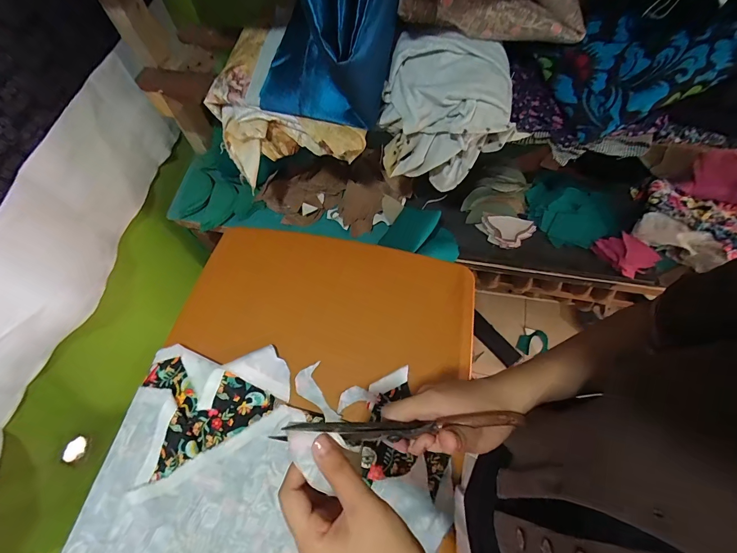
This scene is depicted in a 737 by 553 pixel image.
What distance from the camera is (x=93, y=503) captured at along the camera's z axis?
0.480 meters

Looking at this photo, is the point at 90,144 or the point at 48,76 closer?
the point at 48,76

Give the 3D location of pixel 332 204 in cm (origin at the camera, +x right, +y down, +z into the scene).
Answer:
(-8.2, -16.4, 82.0)

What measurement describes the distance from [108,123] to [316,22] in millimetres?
518

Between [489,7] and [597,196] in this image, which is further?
[597,196]

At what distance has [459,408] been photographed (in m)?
0.288

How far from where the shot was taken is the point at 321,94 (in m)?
0.521

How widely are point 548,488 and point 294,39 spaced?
0.629 m

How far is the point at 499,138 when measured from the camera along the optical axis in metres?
0.533

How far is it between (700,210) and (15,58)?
3.825 ft

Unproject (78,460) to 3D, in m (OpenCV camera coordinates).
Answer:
(-0.613, 0.390, 0.758)

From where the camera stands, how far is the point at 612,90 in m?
0.462

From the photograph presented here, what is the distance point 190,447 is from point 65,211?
46.5 centimetres

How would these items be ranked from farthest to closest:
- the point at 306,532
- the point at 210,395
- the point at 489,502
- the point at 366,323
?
the point at 366,323 > the point at 210,395 > the point at 489,502 > the point at 306,532

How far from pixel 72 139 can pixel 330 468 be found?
72.5 cm

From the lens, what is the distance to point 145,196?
0.802 m

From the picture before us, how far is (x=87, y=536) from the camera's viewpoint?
462mm

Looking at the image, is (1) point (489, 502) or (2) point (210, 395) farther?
(2) point (210, 395)

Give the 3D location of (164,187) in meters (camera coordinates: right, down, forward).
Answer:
(-0.507, -0.221, 0.892)

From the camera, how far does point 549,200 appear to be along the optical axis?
2.452 ft

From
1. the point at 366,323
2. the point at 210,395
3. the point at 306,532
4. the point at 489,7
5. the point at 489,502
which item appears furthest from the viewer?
the point at 366,323

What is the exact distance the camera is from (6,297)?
0.543m

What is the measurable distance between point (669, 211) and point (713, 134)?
0.645 ft
